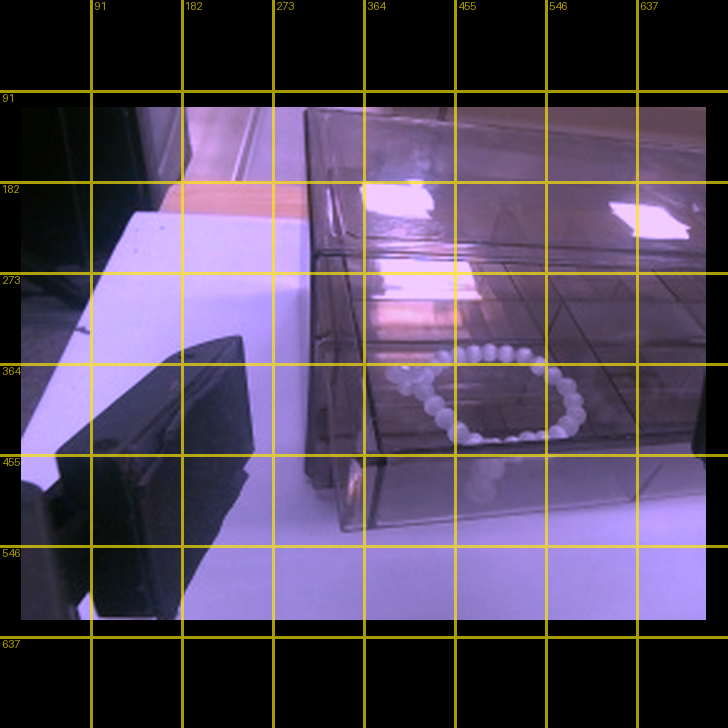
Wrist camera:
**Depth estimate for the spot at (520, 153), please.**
approx. 239mm

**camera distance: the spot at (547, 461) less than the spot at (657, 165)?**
yes

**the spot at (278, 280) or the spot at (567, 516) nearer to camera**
the spot at (567, 516)

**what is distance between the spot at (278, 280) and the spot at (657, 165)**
approx. 216mm

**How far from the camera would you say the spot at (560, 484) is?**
approx. 127mm

